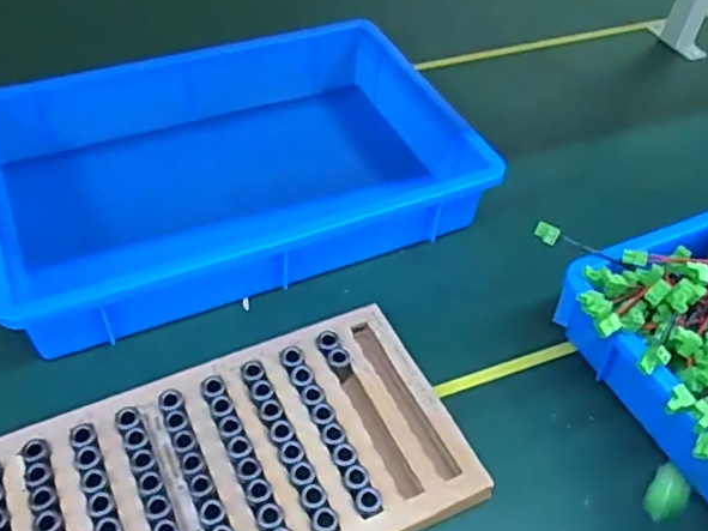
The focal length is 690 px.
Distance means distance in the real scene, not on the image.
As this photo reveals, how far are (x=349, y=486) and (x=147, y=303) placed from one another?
21.2cm

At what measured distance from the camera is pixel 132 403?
49.3 centimetres

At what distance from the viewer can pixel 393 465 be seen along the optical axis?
0.475 m

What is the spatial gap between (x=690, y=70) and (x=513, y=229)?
0.407m

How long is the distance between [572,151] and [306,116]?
30.0cm

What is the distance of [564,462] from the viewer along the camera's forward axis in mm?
510

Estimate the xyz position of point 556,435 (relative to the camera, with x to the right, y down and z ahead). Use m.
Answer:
(0.153, 0.129, 0.523)

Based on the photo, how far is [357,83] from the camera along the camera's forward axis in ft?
2.627

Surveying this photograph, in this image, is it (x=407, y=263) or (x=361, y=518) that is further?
(x=407, y=263)

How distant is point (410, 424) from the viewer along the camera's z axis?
0.501m

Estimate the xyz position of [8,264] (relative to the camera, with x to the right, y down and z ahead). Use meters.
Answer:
(-0.264, -0.001, 0.522)

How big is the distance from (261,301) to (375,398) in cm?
14.5

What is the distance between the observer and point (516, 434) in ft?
1.715

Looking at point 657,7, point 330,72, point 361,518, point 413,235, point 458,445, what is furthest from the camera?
point 657,7

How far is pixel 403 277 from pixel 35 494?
340 millimetres

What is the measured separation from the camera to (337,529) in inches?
17.32

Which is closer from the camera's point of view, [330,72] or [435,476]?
[435,476]

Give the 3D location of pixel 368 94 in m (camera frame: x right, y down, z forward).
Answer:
(0.016, -0.195, 0.784)

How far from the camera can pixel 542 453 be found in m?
0.514

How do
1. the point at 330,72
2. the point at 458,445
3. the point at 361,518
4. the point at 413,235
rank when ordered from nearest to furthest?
the point at 361,518, the point at 458,445, the point at 413,235, the point at 330,72

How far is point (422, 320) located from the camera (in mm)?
601

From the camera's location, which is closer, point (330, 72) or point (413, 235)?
point (413, 235)

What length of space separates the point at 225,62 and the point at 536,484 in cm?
52.2
